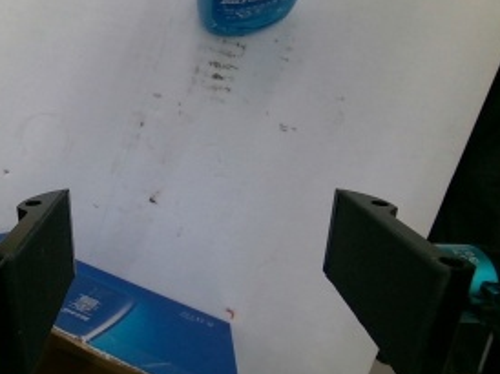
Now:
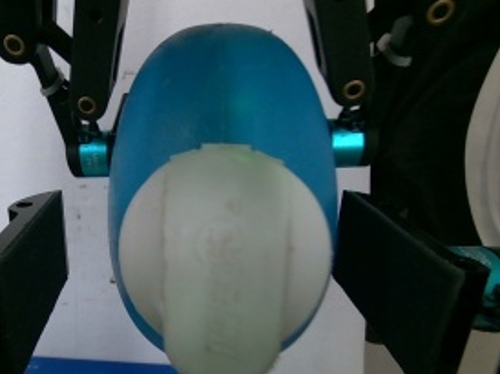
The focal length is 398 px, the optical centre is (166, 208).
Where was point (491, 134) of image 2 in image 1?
out of view
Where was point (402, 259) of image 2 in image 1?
on the gripper
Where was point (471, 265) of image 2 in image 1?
on the gripper
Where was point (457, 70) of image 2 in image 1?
out of view
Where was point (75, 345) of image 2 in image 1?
[92, 250]
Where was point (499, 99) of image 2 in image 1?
out of view
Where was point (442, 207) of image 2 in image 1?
out of view
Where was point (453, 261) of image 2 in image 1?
on the gripper
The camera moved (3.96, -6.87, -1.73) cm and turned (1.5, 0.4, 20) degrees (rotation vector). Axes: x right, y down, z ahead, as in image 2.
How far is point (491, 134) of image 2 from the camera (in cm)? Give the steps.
Same point in image 1: out of view, so can't triangulate
Depth ≈ 33.0 cm
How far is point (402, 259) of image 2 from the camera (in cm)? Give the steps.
Same point in image 1: it moves with the camera, so can't triangulate
Depth ≈ 8.1 cm
